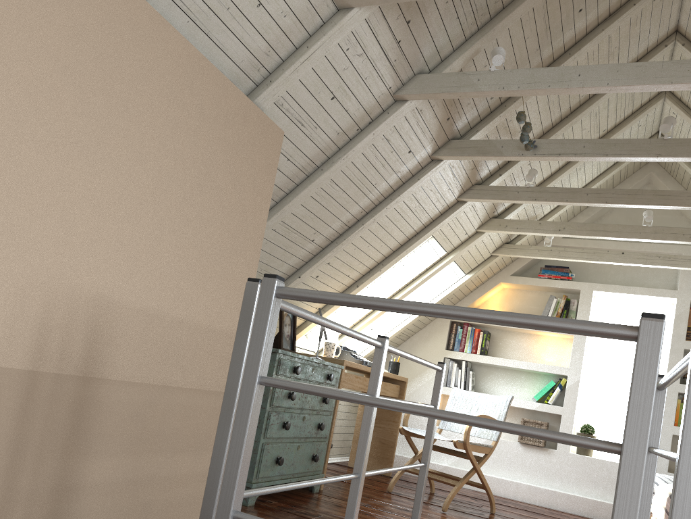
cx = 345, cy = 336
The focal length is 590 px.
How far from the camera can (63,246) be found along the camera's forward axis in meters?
1.43

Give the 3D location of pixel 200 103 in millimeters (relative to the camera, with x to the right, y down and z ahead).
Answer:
(-442, -707, 1803)

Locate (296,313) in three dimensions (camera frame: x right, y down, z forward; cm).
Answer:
(-11, -5, 137)

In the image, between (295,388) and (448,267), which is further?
(448,267)

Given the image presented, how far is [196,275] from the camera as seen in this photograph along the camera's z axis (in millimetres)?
1890

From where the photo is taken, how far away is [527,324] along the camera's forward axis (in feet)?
3.04

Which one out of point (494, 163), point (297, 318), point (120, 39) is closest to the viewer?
point (120, 39)

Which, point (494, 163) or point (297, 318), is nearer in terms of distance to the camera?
point (494, 163)

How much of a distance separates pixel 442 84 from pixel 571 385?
312 centimetres

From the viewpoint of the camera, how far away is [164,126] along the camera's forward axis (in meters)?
1.68

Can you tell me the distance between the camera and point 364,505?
3.39m

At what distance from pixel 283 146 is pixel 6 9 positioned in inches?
49.5

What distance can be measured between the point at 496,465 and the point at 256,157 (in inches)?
144

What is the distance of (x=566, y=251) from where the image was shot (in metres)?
4.44

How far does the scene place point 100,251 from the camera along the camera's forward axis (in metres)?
1.54

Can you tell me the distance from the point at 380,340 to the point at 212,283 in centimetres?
59

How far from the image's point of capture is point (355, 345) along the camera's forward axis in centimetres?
506

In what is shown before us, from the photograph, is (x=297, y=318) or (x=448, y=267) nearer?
(x=297, y=318)

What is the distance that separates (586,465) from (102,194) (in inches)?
167

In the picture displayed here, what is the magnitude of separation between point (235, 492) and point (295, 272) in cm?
231

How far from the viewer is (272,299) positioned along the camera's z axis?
3.64 feet

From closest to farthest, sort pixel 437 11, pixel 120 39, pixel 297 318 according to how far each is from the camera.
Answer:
pixel 120 39 → pixel 437 11 → pixel 297 318

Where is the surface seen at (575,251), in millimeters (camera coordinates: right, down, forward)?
(1714, -632, 4414)
